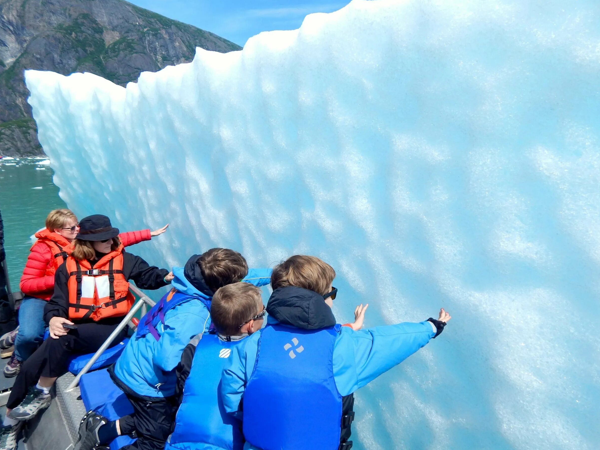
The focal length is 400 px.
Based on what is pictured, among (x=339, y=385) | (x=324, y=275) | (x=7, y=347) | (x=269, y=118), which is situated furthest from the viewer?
(x=7, y=347)

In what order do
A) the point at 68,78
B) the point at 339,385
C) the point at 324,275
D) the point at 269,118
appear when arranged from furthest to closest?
the point at 68,78
the point at 269,118
the point at 324,275
the point at 339,385

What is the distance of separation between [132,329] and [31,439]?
3.13 ft

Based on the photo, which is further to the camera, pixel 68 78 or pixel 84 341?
pixel 68 78

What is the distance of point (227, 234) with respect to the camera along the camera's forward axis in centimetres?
244

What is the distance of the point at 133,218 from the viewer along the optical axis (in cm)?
379

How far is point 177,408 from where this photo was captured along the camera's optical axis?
4.56 feet

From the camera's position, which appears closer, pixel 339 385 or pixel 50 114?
pixel 339 385

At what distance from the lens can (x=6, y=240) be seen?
7501mm

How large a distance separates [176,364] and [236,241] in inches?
40.9

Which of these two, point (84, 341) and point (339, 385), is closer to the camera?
point (339, 385)

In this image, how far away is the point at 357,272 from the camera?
172 centimetres

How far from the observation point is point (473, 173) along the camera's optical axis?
1.29 metres

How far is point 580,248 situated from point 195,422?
1.24 m

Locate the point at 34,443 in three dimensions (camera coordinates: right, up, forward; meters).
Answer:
(-1.36, -1.12, 2.02)

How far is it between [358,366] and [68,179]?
5.03m

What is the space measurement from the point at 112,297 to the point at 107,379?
1.47 ft

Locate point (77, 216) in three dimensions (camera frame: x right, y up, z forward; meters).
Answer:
(-2.81, 0.11, 5.02)

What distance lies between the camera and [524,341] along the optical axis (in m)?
1.20

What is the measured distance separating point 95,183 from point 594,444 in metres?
4.64

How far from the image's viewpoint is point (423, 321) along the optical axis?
4.55 ft

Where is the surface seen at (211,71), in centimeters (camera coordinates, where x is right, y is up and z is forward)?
(-53, 92, 239)

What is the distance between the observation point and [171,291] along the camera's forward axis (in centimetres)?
161
